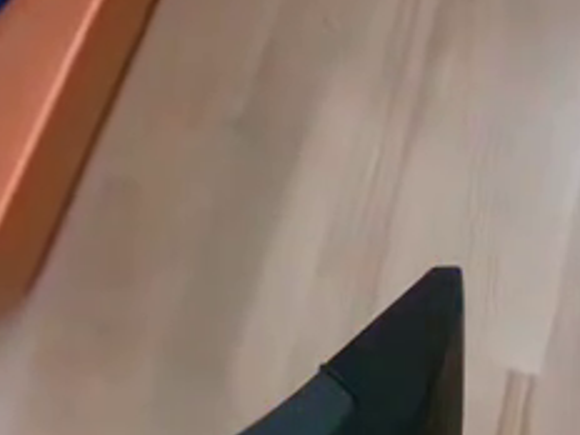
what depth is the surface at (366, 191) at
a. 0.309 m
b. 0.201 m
a. 0.309 m
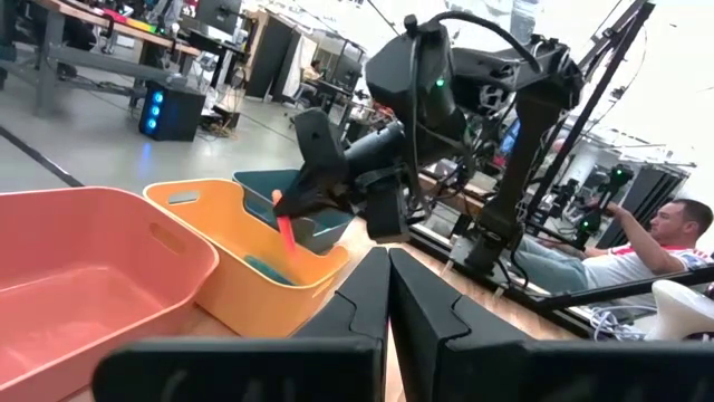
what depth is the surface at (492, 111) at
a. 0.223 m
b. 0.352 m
b. 0.352 m
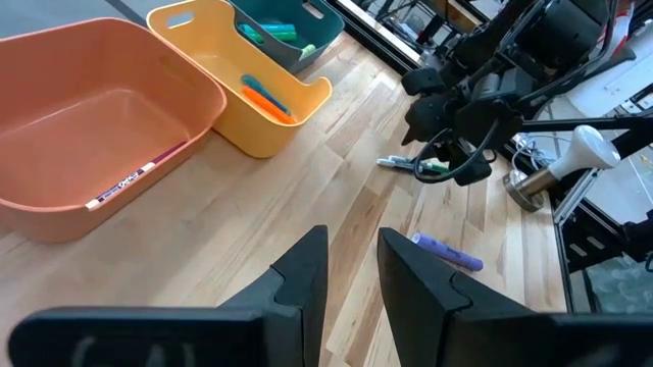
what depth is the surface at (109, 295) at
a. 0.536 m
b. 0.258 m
b. 0.258 m
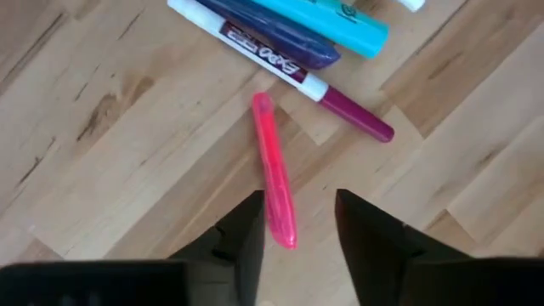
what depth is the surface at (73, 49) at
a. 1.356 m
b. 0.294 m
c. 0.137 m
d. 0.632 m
c. 0.137 m
